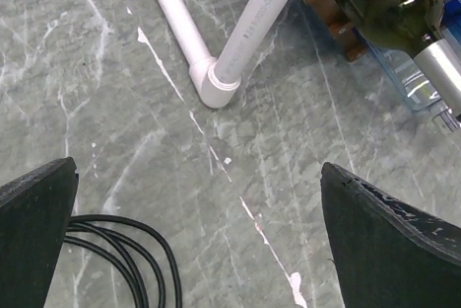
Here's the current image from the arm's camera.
Q1. Of right or left, which half of the picture lacks the dark green wine bottle at (391, 0)?
1: left
2: right
A1. 1

Q2. To slide the dark green wine bottle at (391, 0) away from the centre of the photo, which side of it should I push, left or right?
1: right
2: left
A2. 2

